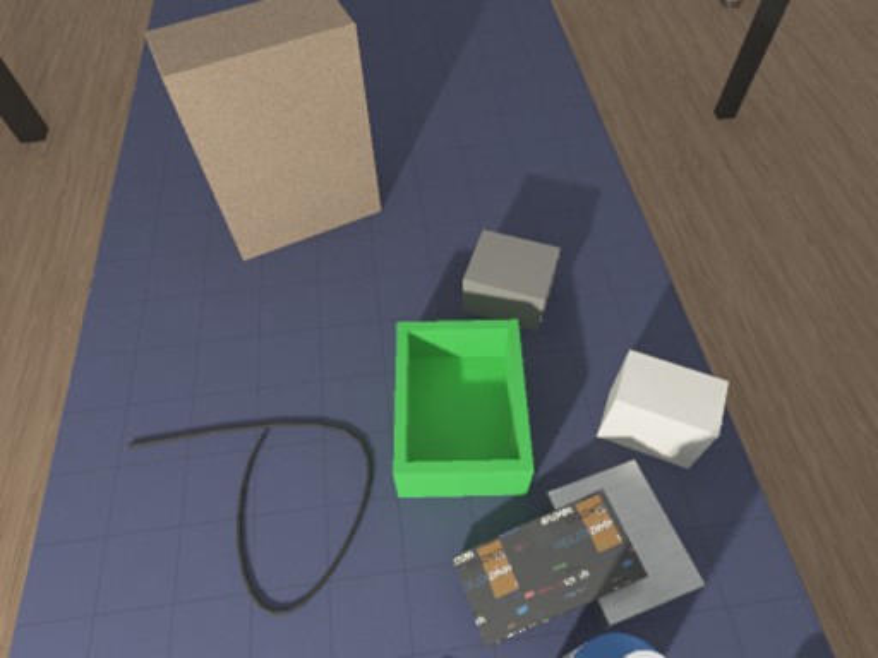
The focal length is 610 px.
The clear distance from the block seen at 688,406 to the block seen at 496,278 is 84 mm.
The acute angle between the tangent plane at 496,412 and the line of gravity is 90 deg.
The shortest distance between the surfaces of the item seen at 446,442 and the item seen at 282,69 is 171 mm.
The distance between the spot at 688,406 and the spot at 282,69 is 400 mm.
